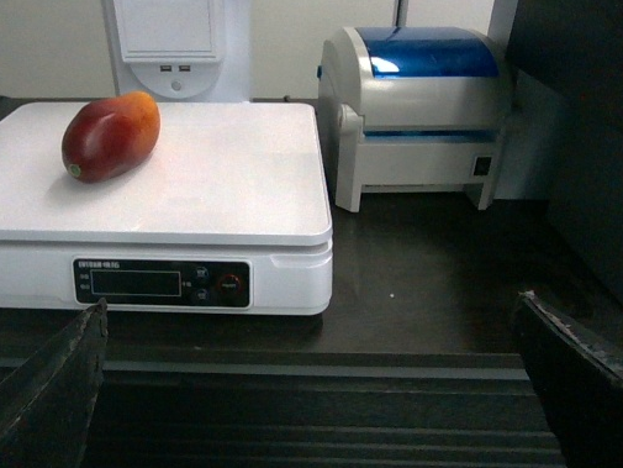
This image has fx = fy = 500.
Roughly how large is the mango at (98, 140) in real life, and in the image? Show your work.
Real span ≈ 9.0 cm
Opposite edges: (62, 149), (160, 126)
Span in the image = √((160 − 62)² + (149 − 126)²) = 101 px
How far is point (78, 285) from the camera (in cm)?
37.4
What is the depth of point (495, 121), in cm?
49.6
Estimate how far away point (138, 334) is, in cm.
39.2
